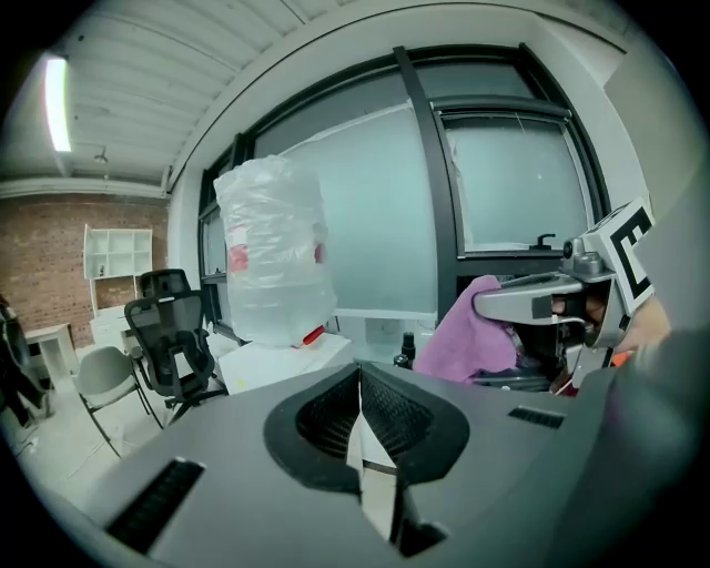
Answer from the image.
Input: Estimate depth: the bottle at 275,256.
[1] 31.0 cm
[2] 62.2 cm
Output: 1
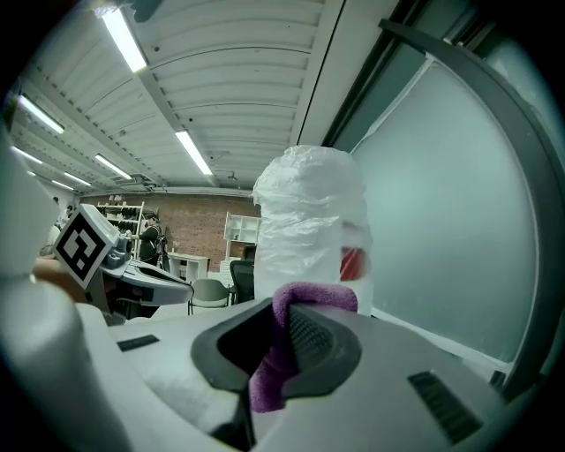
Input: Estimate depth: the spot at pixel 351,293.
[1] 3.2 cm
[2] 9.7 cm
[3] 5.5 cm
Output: 2
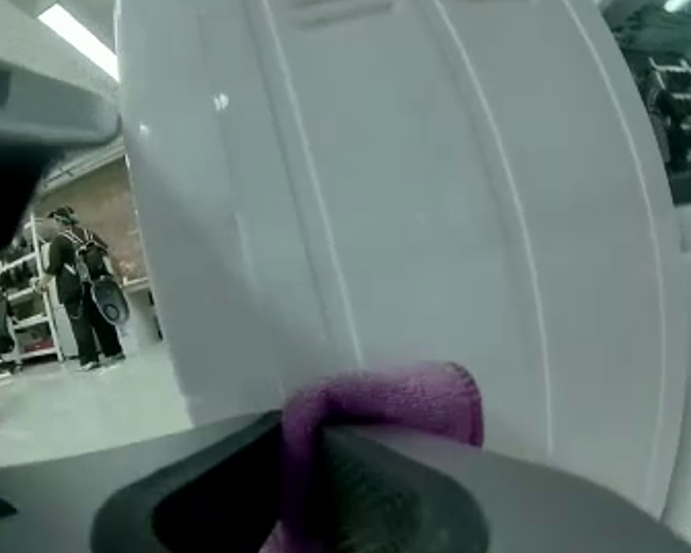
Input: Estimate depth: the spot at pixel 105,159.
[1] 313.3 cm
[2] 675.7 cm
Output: 1
